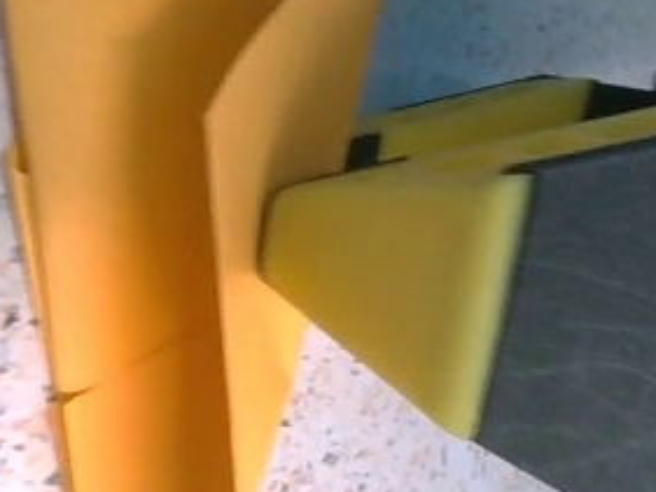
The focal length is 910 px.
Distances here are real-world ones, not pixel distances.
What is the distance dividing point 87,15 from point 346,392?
10.7 centimetres

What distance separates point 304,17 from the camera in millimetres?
135

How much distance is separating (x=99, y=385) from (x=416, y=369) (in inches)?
1.99

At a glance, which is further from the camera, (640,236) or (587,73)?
(587,73)

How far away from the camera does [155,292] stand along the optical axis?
14.5 cm

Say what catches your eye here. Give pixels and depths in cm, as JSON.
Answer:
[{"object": "paper plane", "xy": [150, 127], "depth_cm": 13.9}]

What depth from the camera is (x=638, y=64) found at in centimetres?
32.7

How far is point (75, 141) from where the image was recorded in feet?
0.419

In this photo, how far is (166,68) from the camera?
140 millimetres

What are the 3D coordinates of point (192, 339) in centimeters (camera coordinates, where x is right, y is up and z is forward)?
(-2.3, -1.6, 15.2)

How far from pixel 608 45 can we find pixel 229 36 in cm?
18.5

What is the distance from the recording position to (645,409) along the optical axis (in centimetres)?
12.2

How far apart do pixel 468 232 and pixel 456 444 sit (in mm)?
151

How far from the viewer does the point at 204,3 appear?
14.4 centimetres

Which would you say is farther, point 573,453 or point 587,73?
point 587,73

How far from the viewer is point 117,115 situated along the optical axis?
0.438ft

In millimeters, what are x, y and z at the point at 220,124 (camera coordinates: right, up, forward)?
(-15, 17, 123)

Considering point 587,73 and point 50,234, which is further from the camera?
point 587,73
